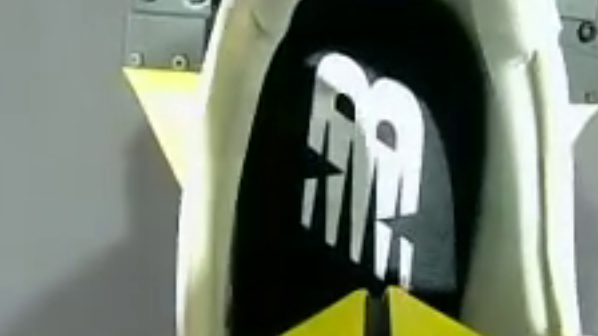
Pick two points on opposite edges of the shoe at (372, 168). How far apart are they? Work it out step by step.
True size: about 6.4 cm
Endpoints: (190, 168), (572, 168)
Apparent size = 572 - 190 = 382 px
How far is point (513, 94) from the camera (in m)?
0.091
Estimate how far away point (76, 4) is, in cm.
17.8
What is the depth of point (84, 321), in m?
0.164
